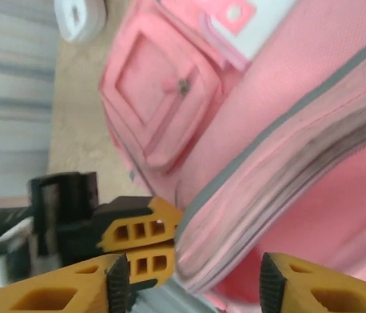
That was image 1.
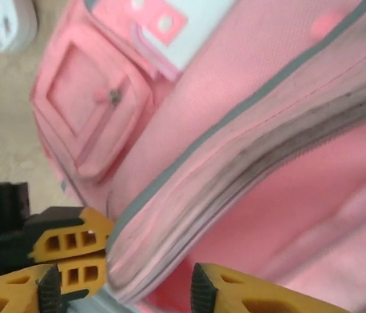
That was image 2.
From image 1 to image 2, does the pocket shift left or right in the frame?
left
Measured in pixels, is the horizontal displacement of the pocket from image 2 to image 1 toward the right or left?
right
